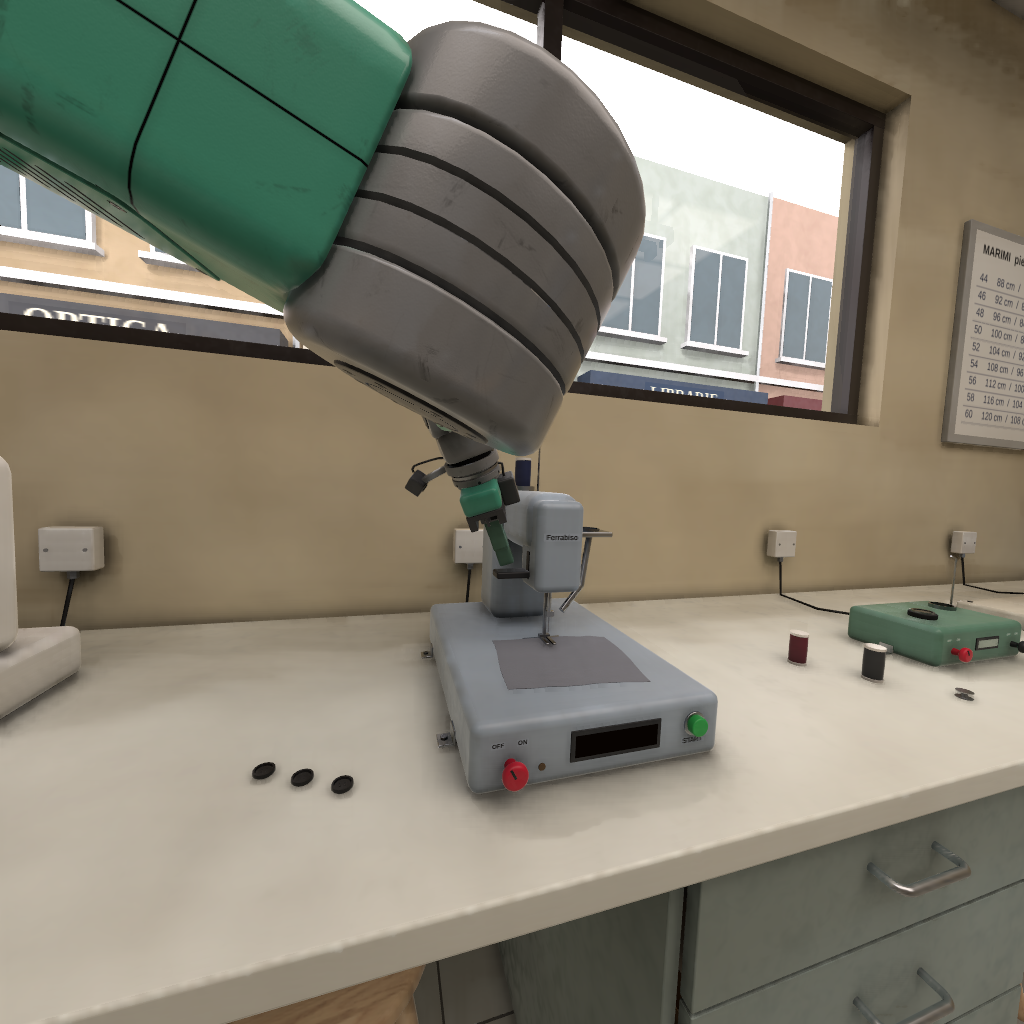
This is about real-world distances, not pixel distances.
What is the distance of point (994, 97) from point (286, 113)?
8.389 feet

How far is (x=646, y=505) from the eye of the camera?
1142 millimetres

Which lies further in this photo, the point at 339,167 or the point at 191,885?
the point at 191,885

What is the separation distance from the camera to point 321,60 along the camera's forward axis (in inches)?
4.01

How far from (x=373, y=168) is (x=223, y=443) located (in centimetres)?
91.9

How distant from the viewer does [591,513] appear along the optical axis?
1.09 metres

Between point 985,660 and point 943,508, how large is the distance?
3.318 ft

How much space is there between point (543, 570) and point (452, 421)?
44.5 cm

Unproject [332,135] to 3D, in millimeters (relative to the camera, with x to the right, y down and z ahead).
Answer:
(-46, -97, 105)

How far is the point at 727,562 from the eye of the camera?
1.24 metres

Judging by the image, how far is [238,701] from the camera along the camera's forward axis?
56.0cm

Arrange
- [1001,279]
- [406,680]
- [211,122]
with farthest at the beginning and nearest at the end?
1. [1001,279]
2. [406,680]
3. [211,122]

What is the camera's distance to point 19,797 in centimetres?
38.4

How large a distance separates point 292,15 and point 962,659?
45.18 inches

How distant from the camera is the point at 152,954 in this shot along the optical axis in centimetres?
26.4

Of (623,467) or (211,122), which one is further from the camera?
(623,467)

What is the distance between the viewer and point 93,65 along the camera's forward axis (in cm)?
9.4

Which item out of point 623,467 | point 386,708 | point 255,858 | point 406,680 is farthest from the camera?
point 623,467

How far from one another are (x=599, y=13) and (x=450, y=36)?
61.04 inches

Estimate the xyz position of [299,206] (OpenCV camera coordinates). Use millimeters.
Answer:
(-55, -79, 106)

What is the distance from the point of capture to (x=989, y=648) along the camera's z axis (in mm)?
792

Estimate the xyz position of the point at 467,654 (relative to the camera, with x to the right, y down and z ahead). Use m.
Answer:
(-0.061, 0.196, 0.562)

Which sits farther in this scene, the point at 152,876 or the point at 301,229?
the point at 152,876
